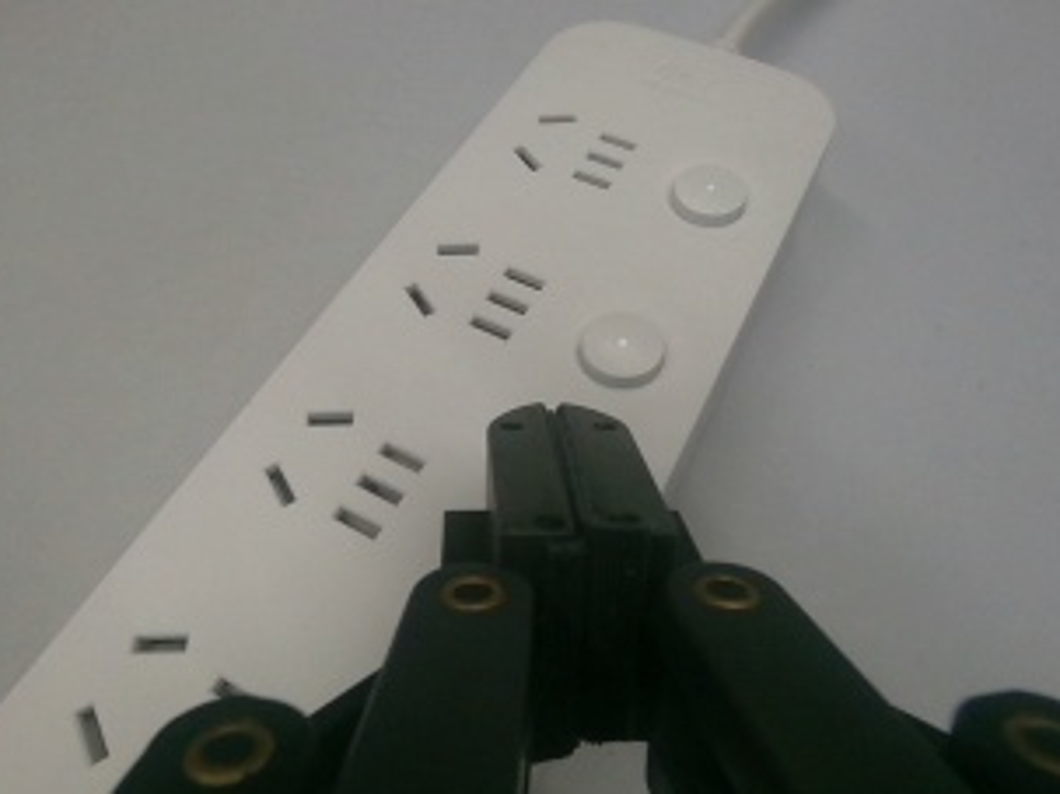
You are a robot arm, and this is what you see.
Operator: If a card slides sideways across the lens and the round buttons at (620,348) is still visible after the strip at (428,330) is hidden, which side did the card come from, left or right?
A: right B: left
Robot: B
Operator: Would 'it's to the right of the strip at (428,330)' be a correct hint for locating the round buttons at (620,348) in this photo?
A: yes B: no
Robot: A
